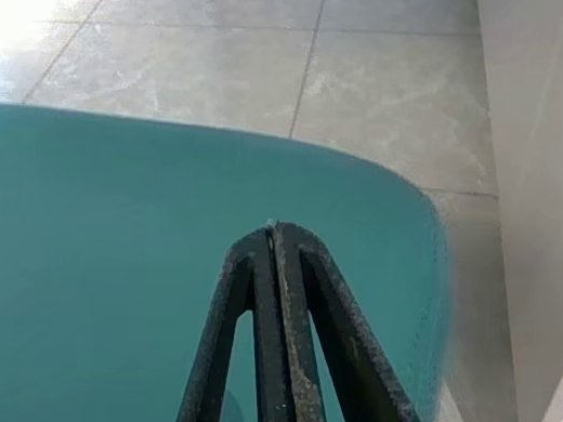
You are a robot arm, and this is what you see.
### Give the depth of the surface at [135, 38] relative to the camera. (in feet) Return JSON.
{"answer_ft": 5.8}

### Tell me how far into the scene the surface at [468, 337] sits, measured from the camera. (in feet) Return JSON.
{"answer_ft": 3.3}

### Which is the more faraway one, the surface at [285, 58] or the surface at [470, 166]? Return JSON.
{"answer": "surface at [285, 58]"}

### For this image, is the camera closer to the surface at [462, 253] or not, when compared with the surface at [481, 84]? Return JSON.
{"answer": true}

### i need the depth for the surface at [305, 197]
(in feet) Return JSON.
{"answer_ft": 0.9}

